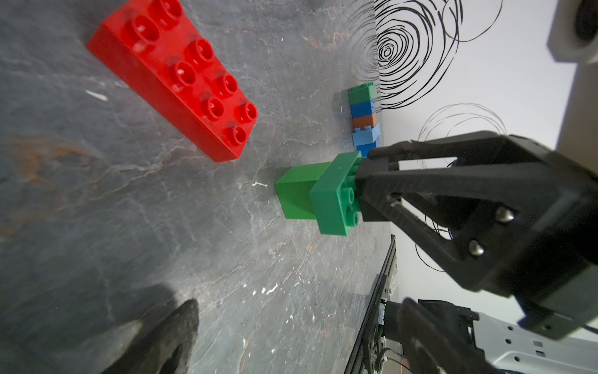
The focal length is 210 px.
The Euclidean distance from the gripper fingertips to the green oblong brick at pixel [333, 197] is 2.3 inches.
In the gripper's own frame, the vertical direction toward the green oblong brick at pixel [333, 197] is up.
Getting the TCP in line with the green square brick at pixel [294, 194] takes 0.1 inches to the left and 0.5 inches up.
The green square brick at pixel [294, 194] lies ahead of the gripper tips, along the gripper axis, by 3.1 inches.
